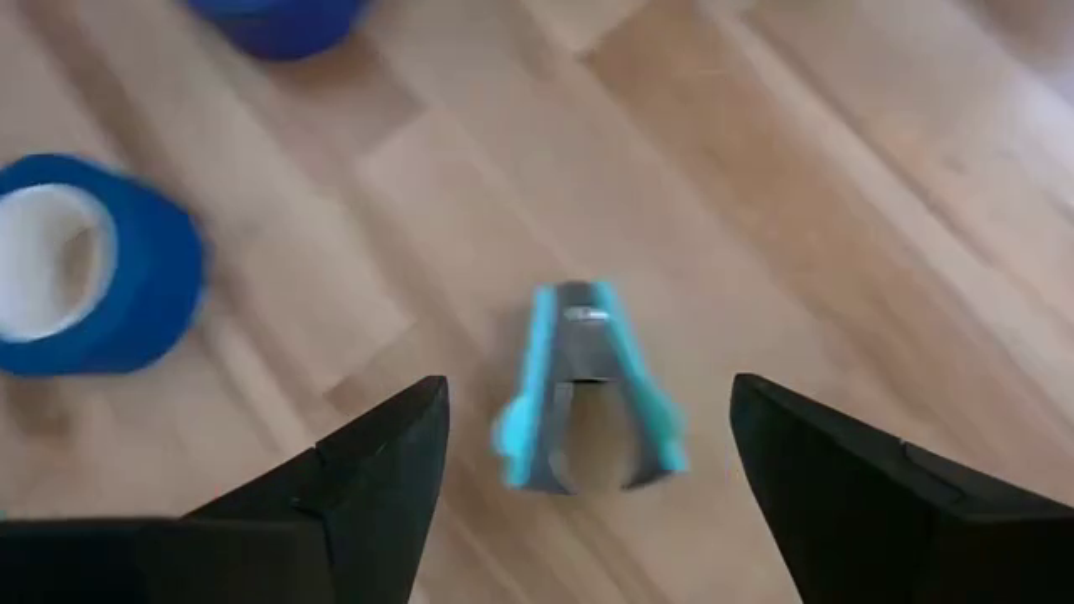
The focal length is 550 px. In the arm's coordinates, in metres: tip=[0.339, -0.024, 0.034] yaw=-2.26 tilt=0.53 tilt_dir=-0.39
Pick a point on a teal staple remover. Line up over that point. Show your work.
Teal staple remover: at (584, 354)
Going straight down, the gripper lands at: (607, 393)
Offset right in the image ≈ -0.005 m
Offset up in the image ≈ 0.010 m
Image right, in the arm's axes = (cos(yaw), sin(yaw)) = (cos(-2.26), sin(-2.26)) = (-0.636, -0.772)
Image up, in the arm's axes = (-sin(yaw), cos(yaw)) = (0.772, -0.636)
Move = offset right × image right + offset up × image up = -0.005 × (-0.636, -0.772) + 0.010 × (0.772, -0.636) = (0.011, -0.003) m
New position = tip + move = (0.339, -0.024) + (0.011, -0.003) = (0.350, -0.027) m
Length of the move = √(0.011² + (-0.003)²) = 0.011 m
Lined up before the move (within 0.02 m)? 0.011 < 0.02, so yes
